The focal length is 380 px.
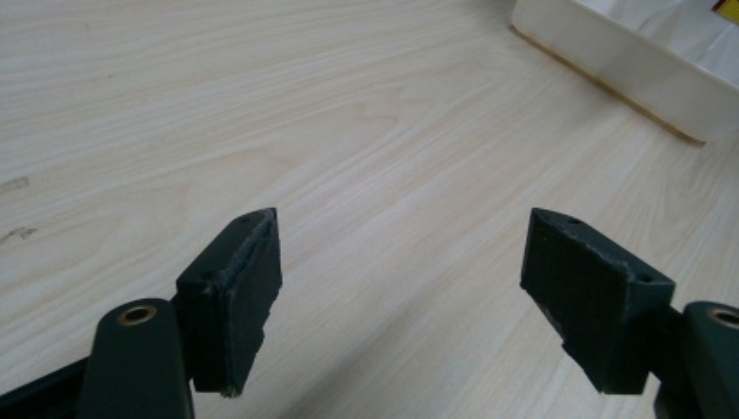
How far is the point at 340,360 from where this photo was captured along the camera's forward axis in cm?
14.5

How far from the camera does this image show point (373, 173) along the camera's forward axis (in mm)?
210

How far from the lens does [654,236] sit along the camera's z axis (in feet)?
0.767

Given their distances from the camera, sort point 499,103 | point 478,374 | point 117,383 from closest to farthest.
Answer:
point 117,383 < point 478,374 < point 499,103

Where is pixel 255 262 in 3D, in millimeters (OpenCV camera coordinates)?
(-24, 11, 79)

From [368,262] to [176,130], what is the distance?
12.1cm

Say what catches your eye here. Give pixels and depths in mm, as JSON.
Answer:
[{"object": "tub", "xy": [628, 65], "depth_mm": 315}]

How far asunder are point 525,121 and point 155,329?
27.8 centimetres

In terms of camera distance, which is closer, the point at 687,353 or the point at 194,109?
the point at 687,353

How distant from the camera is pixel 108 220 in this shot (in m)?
0.157

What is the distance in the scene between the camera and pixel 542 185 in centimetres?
23.9

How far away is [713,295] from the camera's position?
21.4 centimetres

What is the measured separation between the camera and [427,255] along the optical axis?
184 millimetres

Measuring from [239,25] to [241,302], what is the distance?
0.841 feet

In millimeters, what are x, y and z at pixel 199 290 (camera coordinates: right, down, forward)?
(-29, 14, 65)

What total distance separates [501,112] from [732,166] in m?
0.210

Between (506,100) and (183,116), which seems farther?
(506,100)

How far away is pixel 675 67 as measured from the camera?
0.293m
